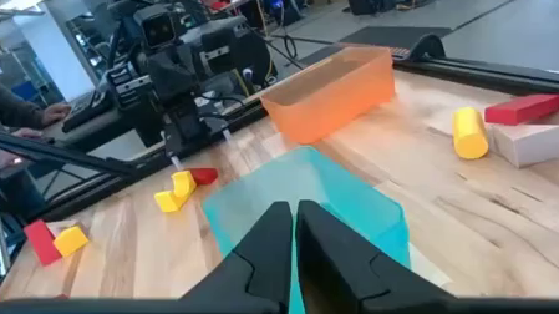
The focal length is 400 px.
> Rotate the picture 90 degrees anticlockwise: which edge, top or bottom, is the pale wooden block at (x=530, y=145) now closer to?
Top
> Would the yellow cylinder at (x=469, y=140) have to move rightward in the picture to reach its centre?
No
